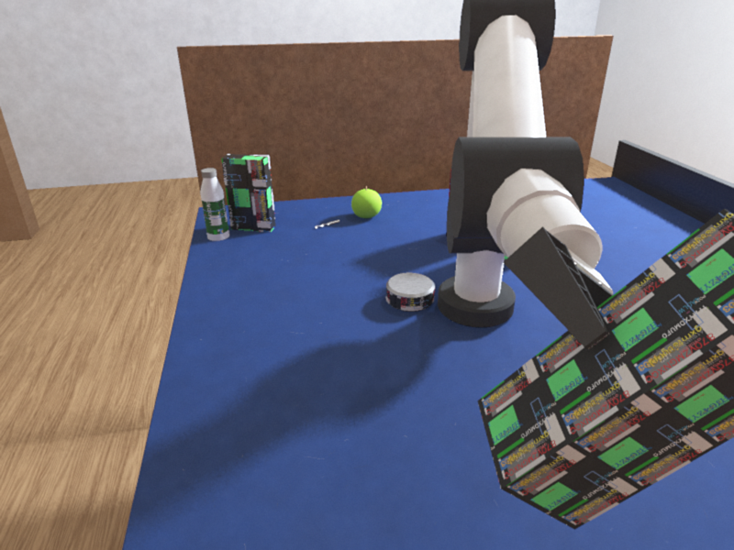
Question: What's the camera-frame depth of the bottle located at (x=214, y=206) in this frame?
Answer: ~1149mm

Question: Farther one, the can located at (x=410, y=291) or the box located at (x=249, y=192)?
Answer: the box

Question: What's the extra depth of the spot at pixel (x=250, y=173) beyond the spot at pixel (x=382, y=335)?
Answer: ~306mm

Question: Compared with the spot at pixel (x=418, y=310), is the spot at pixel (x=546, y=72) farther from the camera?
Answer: yes

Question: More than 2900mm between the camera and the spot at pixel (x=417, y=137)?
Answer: no

